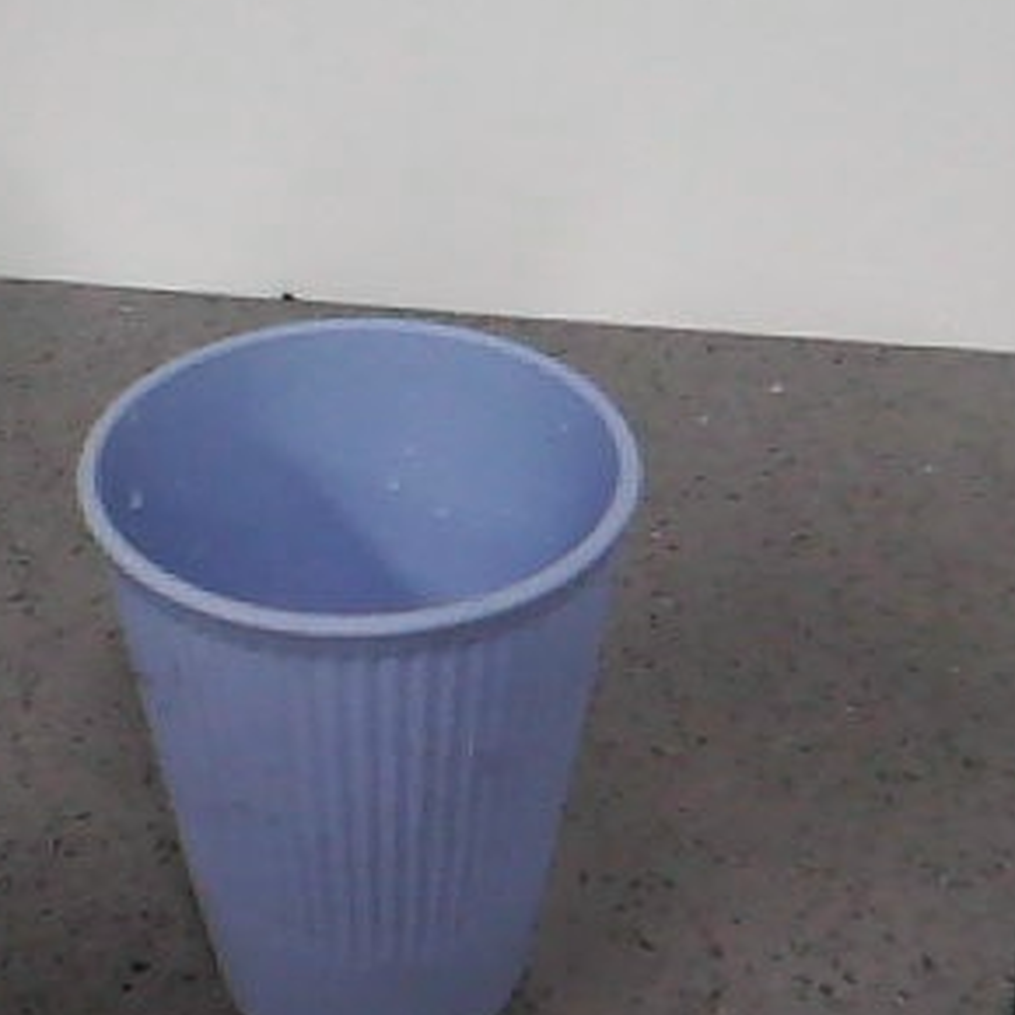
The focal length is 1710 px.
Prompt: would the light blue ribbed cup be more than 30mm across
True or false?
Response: True.

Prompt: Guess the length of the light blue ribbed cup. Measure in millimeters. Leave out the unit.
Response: 116

